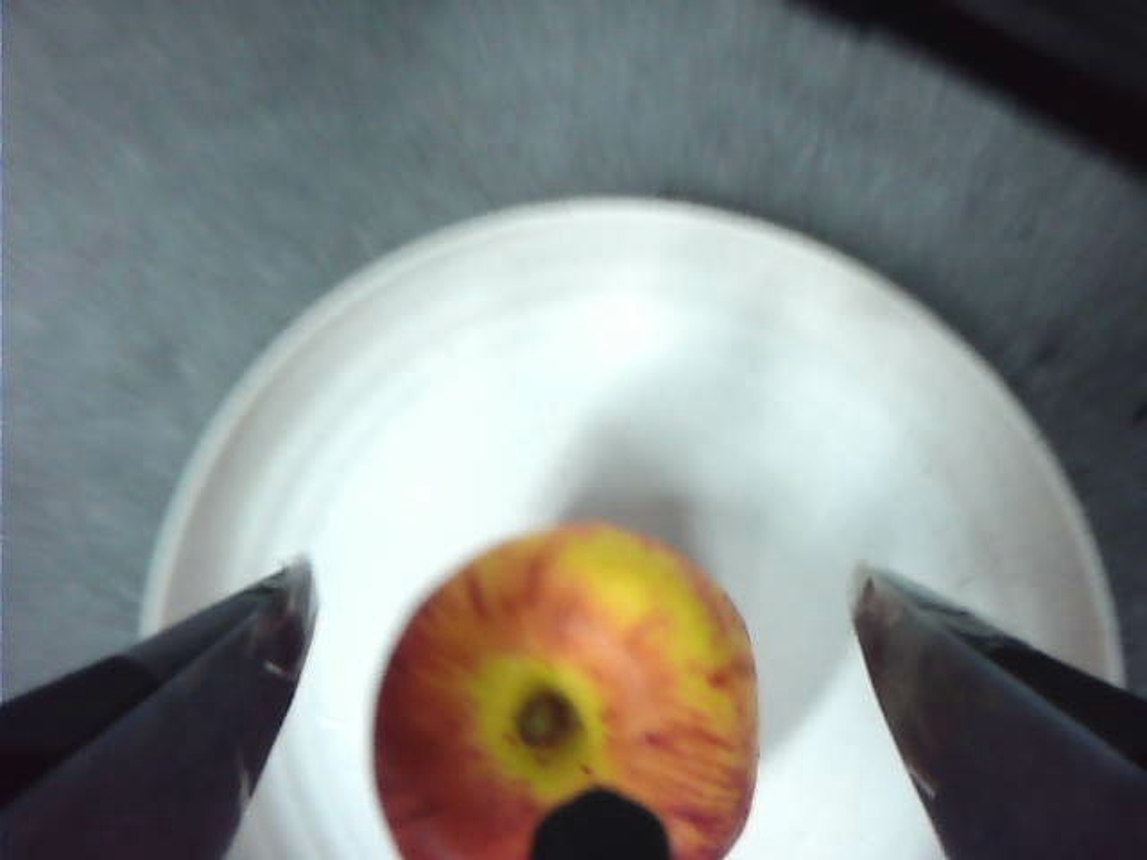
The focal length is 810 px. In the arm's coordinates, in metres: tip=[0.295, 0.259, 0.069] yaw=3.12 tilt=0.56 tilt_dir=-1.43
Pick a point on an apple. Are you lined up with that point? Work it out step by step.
Apple: pixel (579, 662)
Spot straight below the gripper: (587, 583)
Offset right in the picture ~ -0.001 m
Offset up in the picture ~ -0.012 m
Picture right, in the arm's axes = (cos(yaw), sin(yaw)) = (cos(3.12), sin(3.12)) = (-1.000, 0.022)
Picture up, in the arm's axes = (-sin(yaw), cos(yaw)) = (-0.022, -1.000)
Move = offset right * picture right + offset up * picture up = -0.001 * (-1.000, 0.022) + (-0.012) * (-0.022, -1.000) = (0.001, 0.012) m
Target = tip + move = (0.295, 0.259) + (0.001, 0.012) = (0.296, 0.271) m
Distance to move = sqrt(0.001**2 + 0.012**2) = 0.012 m
Lined up (within 0.02 m)? 0.012 < 0.02, so yes
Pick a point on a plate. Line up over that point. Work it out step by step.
Plate: pixel (687, 375)
Spot straight below the gripper: (587, 583)
Offset right in the picture ~ 0.018 m
Offset up in the picture ~ 0.048 m
Picture right, in the arm's axes = (cos(yaw), sin(yaw)) = (cos(3.12), sin(3.12)) = (-1.000, 0.022)
Picture up, in the arm's axes = (-sin(yaw), cos(yaw)) = (-0.022, -1.000)
Move = offset right * picture right + offset up * picture up = 0.018 * (-1.000, 0.022) + 0.048 * (-0.022, -1.000) = (-0.019, -0.048) m
Target = tip + move = (0.295, 0.259) + (-0.019, -0.048) = (0.276, 0.211) m
Distance to move = sqrt((-0.019)**2 + (-0.048)**2) = 0.052 m
Already lined up (within 0.02 m)? 0.052 >= 0.02, so no
